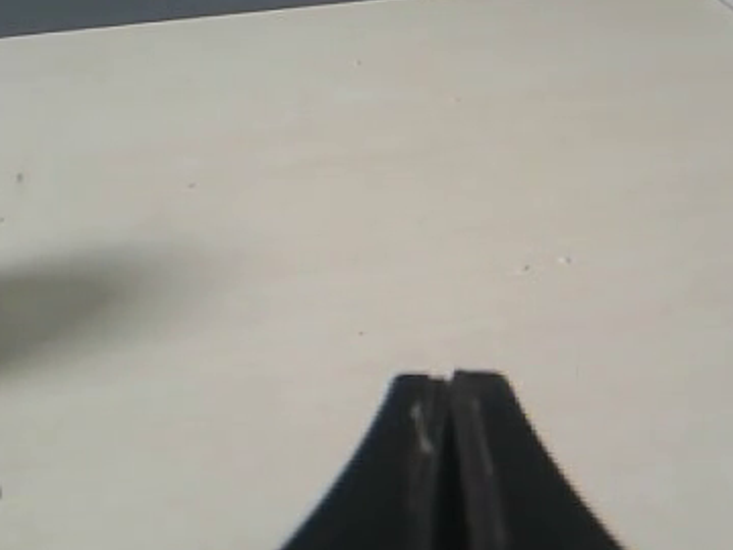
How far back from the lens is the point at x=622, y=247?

~0.436 m

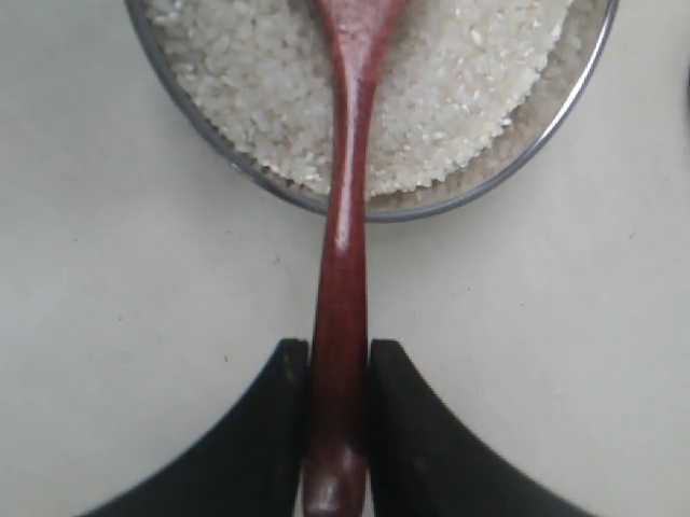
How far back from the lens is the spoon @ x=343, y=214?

~0.113 m

